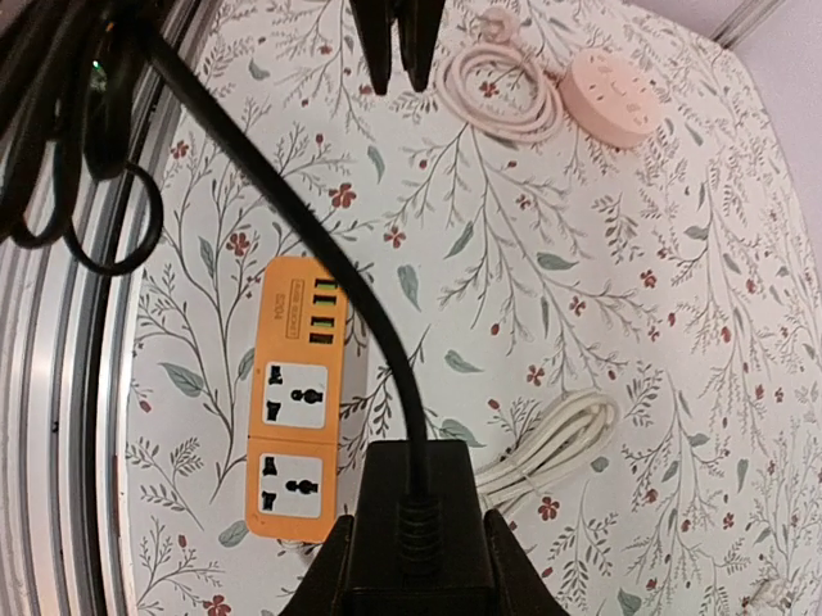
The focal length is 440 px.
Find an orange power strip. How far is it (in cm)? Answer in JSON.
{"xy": [303, 308], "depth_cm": 23.7}
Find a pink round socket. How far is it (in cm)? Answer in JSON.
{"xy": [609, 96], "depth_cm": 32.9}
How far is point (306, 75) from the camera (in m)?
0.309
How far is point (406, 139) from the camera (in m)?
0.310
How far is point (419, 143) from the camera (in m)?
0.312
